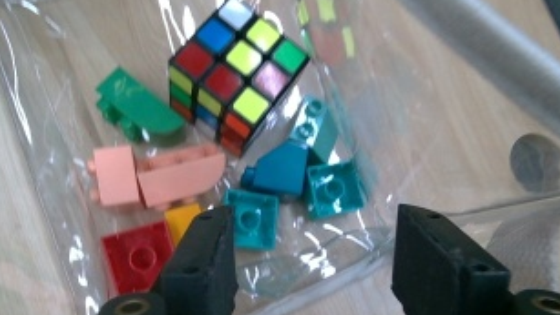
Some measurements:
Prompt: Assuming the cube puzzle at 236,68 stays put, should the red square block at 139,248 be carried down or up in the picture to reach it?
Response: up

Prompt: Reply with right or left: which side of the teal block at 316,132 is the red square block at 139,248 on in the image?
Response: left

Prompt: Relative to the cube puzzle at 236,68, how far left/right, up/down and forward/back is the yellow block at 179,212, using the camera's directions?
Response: left: 0.031 meters, then down: 0.074 meters, then forward: 0.008 meters

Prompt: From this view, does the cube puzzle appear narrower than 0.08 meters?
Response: yes

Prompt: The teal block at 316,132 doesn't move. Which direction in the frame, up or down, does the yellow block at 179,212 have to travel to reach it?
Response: up

